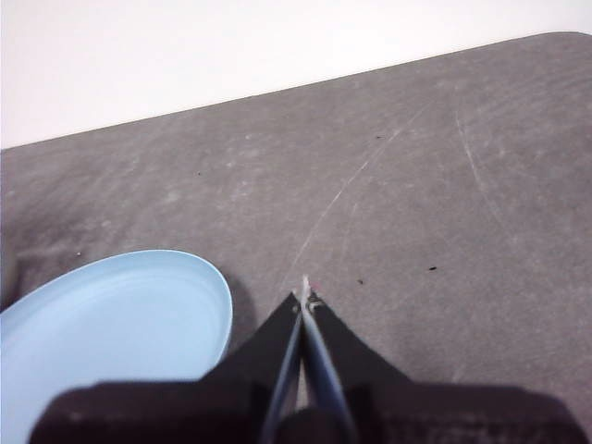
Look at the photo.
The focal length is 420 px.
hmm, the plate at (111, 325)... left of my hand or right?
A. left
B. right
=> A
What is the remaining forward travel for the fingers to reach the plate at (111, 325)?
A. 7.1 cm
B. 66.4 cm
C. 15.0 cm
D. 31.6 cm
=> C
